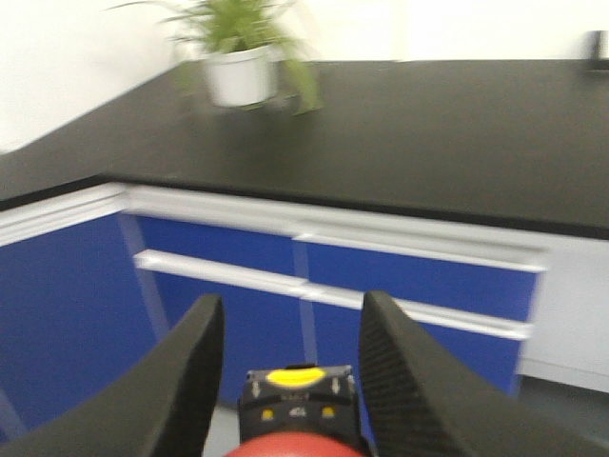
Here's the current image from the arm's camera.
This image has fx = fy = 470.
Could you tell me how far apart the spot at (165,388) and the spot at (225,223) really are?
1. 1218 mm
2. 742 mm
2. 742 mm

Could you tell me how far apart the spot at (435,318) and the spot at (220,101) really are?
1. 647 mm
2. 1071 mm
1. 647 mm

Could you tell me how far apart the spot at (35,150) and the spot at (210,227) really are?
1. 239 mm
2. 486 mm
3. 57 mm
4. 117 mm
2. 486 mm

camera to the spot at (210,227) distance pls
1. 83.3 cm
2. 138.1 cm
1. 83.3 cm

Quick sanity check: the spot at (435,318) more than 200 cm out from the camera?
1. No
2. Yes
1. No

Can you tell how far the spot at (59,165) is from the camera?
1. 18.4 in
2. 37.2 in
2. 37.2 in

